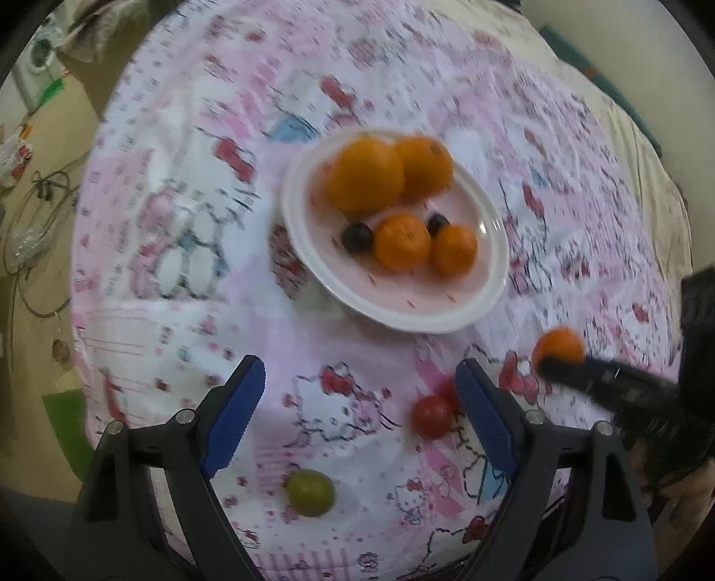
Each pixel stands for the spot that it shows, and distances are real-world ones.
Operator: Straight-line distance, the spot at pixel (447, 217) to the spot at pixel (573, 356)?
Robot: 0.167 metres
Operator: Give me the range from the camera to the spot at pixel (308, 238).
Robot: 0.180 metres
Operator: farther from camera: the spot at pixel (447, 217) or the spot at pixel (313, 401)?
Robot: the spot at pixel (447, 217)
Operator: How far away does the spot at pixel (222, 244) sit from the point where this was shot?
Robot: 0.156 metres
